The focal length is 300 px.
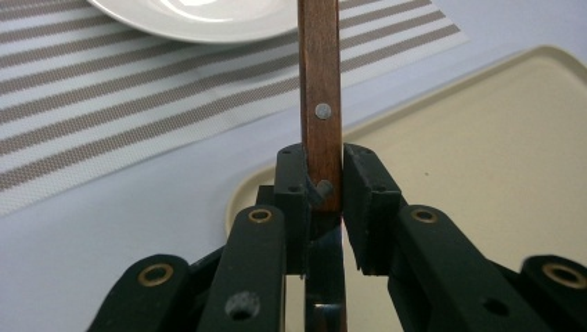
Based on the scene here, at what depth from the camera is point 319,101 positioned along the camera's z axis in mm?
103

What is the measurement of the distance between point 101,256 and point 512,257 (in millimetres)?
256

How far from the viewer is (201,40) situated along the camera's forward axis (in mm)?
194

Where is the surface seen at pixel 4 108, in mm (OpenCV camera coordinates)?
(-180, -36, 186)

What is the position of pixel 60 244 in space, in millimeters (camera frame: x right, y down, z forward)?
(-125, 42, 159)

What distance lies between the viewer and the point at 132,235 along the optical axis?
16.7cm

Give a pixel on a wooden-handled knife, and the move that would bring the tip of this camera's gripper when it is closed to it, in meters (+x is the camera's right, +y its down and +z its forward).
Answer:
[319, 104], offset (-0.001, -0.023, -0.009)

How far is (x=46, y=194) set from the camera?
0.169 metres

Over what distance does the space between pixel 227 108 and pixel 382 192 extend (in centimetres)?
16.4

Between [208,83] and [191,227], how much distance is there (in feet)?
0.353

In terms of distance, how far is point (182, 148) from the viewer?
196 millimetres

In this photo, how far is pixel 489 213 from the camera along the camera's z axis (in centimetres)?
21.4

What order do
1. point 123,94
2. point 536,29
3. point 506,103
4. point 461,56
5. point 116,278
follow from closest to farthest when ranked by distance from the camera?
1. point 116,278
2. point 123,94
3. point 506,103
4. point 461,56
5. point 536,29

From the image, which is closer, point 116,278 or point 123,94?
point 116,278

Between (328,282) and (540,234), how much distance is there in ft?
0.686

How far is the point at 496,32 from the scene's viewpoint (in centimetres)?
32.5

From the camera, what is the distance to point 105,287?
15.4 cm

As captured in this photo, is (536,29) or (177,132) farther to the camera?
(536,29)
